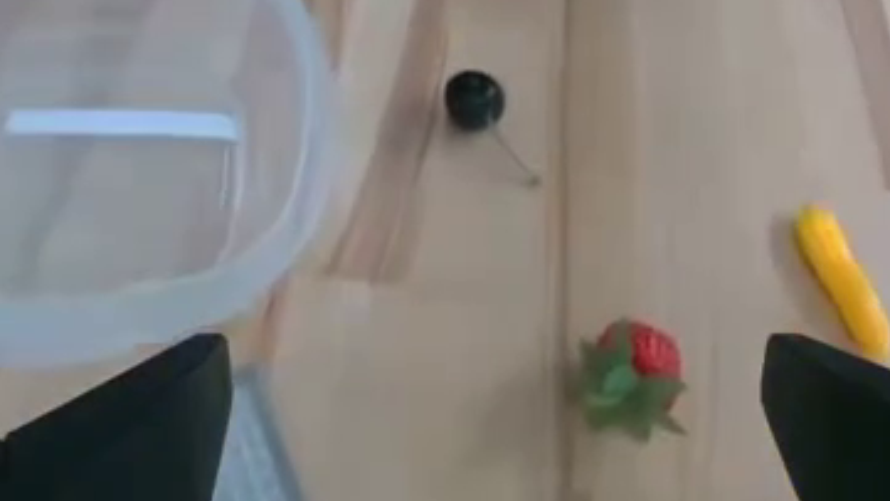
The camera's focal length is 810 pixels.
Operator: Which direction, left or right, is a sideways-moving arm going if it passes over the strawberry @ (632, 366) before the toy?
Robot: Right.
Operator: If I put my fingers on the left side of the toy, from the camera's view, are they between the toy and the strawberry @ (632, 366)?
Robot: Yes.
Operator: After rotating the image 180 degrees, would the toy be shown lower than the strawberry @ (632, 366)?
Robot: Yes.
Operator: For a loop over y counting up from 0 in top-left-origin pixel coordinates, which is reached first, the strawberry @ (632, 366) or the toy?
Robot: The toy.
